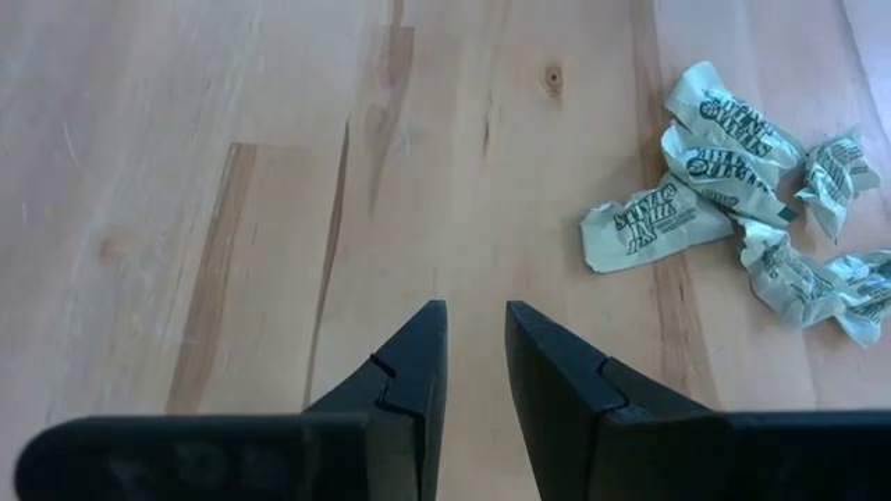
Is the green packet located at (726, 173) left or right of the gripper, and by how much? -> 10 centimetres to the right.
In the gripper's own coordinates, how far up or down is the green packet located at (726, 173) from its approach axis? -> 2 centimetres up.
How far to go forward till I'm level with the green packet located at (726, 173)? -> 7 centimetres.
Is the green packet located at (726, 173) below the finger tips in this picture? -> No.
